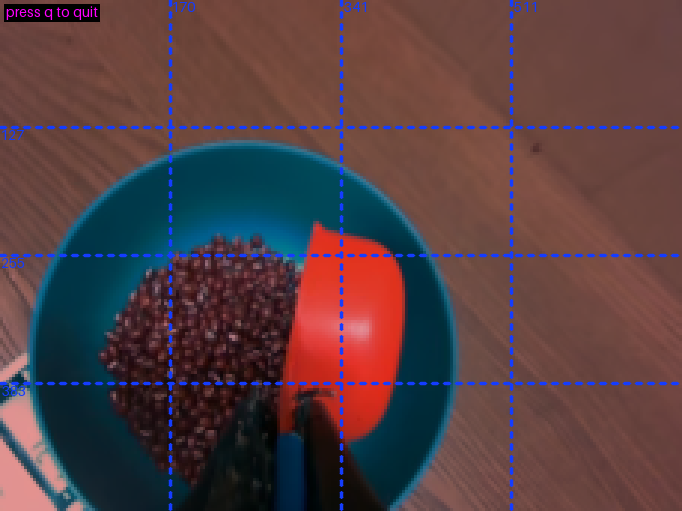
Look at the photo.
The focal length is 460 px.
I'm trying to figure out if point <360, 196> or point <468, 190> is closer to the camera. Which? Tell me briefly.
Point <360, 196> is nearer the lens.
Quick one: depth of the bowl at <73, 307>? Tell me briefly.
Looks like 179 mm.
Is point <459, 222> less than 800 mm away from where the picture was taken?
yep
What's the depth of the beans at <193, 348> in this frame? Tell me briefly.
Around 212 mm.
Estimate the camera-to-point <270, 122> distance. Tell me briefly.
About 333 mm from the camera.
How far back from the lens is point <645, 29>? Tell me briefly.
Close to 304 mm.
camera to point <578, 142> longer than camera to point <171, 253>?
yep
